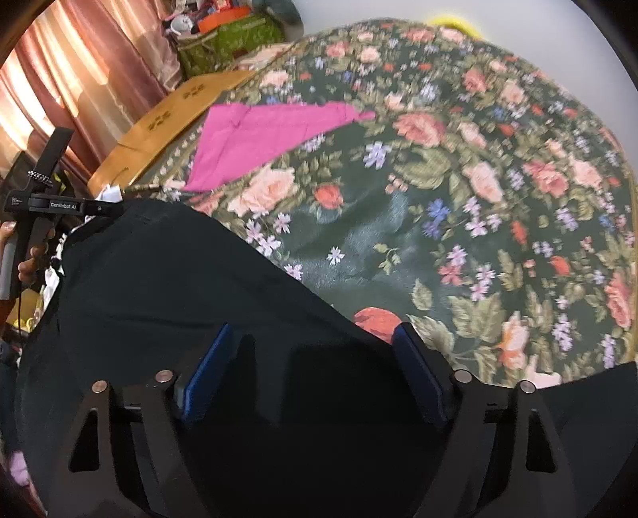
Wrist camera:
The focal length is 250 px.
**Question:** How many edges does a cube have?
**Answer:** A cube has twelve edges.

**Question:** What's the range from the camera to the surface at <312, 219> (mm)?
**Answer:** The depth is 157 millimetres.

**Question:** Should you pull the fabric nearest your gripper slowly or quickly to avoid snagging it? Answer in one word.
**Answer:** Slowly

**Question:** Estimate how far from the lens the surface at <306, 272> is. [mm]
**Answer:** Roughly 154 millimetres.

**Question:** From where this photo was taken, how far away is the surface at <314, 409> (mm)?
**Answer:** I'd say 104 millimetres.

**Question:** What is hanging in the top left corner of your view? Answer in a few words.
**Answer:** Shiny striped curtains

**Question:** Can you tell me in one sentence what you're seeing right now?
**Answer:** A black cloth is spread in front of my gripper on a bed with a dark green floral cover, with a piece of bright pink fabric lying farther back.

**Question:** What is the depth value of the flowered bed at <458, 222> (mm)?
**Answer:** 143 millimetres, roughly.

